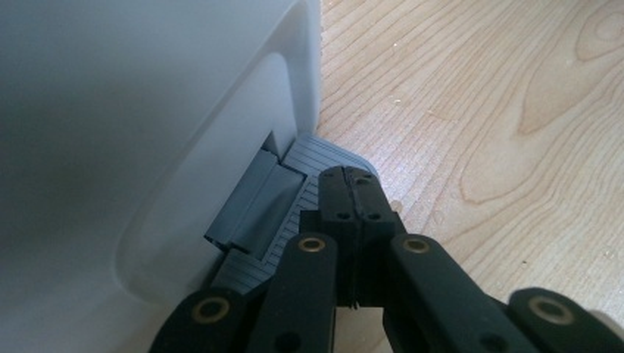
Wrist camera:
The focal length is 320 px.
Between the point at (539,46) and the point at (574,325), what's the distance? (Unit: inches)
6.0
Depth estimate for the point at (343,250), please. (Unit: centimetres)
7.8
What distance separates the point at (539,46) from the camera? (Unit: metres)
0.156
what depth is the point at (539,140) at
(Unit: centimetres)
13.4
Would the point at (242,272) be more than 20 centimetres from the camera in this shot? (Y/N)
N
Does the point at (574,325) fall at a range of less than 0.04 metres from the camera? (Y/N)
N
